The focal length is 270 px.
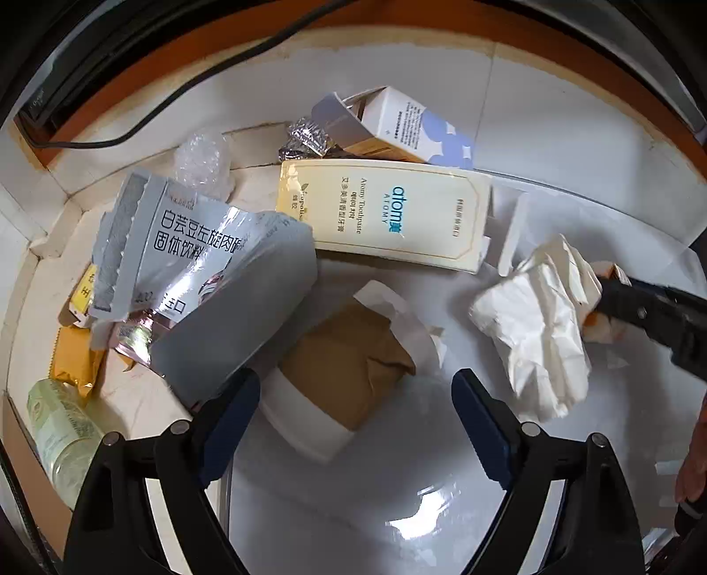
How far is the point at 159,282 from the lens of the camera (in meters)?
0.131

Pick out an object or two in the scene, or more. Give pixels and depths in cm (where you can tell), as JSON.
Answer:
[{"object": "foil wrapper", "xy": [309, 137], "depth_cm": 14.7}, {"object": "pale bottle", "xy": [61, 429]}, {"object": "glossy white floor", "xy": [353, 508], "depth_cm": 10.7}, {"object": "yellow sachet", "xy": [74, 362]}, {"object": "torn silver pouch", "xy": [199, 270], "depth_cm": 15.6}, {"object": "crumpled white tissue", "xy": [543, 327], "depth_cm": 10.4}]

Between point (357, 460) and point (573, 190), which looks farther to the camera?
point (573, 190)

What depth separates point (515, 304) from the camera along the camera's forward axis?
4.21 inches

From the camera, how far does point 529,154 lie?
6.47 inches

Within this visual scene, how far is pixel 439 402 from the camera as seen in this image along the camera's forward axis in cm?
12.8

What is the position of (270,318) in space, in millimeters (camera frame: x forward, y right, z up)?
(113, -35, -9)

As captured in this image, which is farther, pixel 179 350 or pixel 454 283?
pixel 454 283

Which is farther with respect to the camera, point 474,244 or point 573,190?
point 573,190

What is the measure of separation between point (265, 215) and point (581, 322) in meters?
0.163

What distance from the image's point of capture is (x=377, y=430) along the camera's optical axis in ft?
0.408

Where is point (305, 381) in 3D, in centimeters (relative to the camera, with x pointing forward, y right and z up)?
(11.0, -2.0, -3.5)

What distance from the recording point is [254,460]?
12.0 cm

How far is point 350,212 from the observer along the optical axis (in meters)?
0.131

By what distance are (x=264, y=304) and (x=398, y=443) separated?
0.302ft

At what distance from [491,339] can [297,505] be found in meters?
0.138

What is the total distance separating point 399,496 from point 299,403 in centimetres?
7.1

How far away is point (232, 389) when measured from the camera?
3.60 inches
